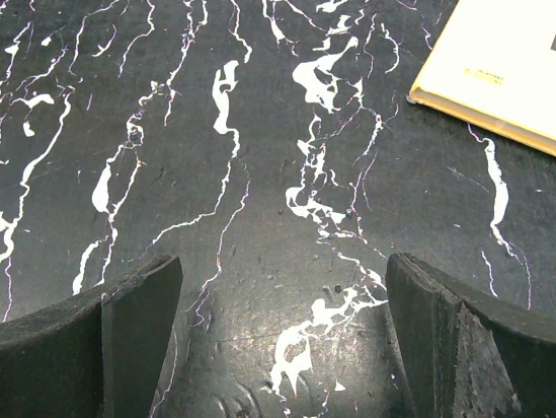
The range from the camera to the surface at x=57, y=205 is 20.4 centimetres.
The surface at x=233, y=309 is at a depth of 17.5 centimetres.
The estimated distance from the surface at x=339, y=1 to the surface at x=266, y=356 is 21.7 centimetres.
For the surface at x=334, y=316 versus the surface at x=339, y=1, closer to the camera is the surface at x=334, y=316.
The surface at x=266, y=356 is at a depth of 16.6 centimetres.
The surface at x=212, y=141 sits 21.3 centimetres from the camera.
